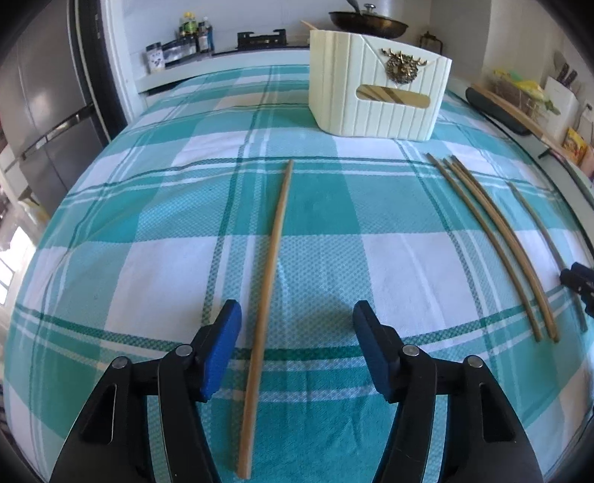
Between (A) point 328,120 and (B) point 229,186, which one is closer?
(B) point 229,186

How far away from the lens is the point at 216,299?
0.126 m

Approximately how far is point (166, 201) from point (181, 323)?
11.3 centimetres

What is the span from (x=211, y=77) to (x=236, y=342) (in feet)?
2.165

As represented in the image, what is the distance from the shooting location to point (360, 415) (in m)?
0.087

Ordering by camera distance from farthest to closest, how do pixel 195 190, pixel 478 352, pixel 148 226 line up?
pixel 195 190 > pixel 148 226 > pixel 478 352

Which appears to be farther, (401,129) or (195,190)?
(401,129)

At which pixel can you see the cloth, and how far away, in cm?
(391,260), 14.4 cm

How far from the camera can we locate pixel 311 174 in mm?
198

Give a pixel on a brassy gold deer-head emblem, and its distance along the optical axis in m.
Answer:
[402,67], 0.172 m

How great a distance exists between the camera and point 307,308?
0.408ft

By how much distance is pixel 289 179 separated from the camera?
19.1 cm

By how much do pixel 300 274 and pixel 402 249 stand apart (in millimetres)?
73

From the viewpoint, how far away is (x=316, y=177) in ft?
0.640

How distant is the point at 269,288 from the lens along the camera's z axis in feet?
0.431

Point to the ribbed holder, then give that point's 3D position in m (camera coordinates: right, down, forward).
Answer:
(376, 98), at (0.087, -0.155, 0.207)

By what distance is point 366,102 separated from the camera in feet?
0.691

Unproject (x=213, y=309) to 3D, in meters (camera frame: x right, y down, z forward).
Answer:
(-0.048, 0.039, 0.122)

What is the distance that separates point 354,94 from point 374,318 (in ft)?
0.716

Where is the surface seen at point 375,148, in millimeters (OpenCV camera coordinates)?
(86, -102, 230)
